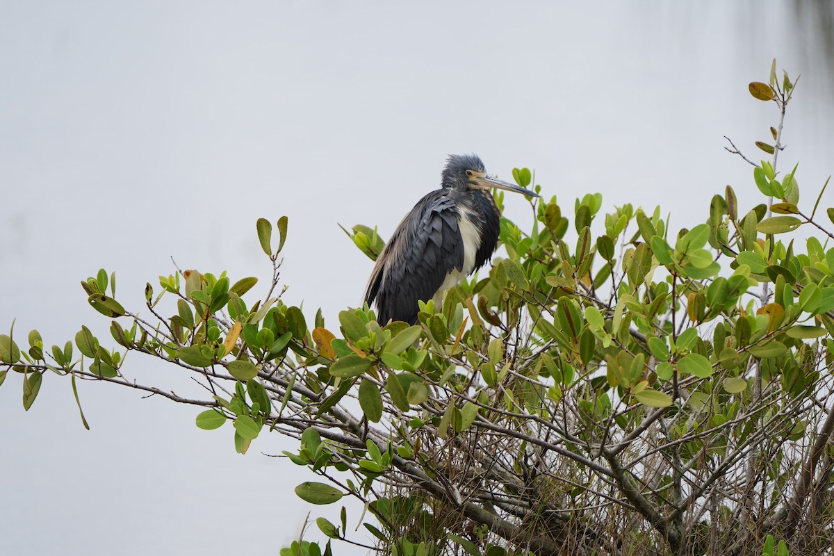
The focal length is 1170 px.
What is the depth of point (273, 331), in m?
1.140
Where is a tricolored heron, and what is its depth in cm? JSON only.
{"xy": [438, 241], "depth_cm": 173.0}
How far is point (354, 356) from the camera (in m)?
1.060
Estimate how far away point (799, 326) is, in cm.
106.5
